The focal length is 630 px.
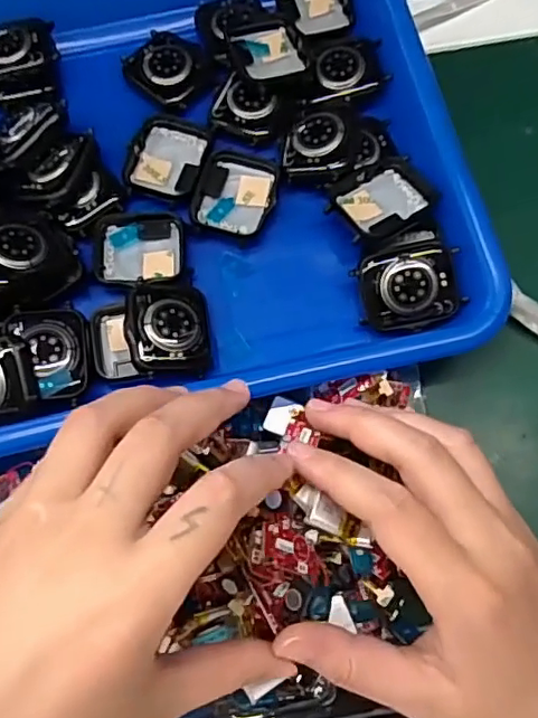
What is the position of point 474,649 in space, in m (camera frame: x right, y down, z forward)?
(0.068, 0.096, 0.206)

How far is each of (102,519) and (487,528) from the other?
133 millimetres

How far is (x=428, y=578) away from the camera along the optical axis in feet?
0.685

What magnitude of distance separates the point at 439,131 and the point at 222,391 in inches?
6.81

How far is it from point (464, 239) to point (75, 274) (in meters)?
0.177

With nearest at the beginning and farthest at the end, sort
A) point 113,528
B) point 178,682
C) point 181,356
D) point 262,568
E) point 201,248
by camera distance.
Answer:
1. point 113,528
2. point 178,682
3. point 262,568
4. point 181,356
5. point 201,248

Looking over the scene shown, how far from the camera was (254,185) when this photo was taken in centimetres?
31.1

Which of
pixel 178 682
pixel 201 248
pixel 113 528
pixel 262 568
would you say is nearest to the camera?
pixel 113 528

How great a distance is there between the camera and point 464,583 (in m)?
0.206

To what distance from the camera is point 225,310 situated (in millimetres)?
295

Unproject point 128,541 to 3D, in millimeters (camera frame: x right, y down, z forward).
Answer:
(-40, 52, 176)

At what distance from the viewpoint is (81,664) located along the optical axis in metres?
0.160

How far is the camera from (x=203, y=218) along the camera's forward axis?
11.91 inches

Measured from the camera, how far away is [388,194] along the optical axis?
303 millimetres

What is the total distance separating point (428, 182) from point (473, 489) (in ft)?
0.479

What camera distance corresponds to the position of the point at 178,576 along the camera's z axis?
6.85 inches

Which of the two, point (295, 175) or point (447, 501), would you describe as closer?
point (447, 501)

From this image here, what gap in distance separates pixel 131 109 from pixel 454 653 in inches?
11.20

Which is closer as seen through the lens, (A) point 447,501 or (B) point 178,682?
(B) point 178,682

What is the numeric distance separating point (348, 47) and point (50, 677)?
0.305m

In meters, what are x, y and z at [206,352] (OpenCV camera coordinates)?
(-0.028, -0.002, 0.279)

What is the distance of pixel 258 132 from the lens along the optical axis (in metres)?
0.318
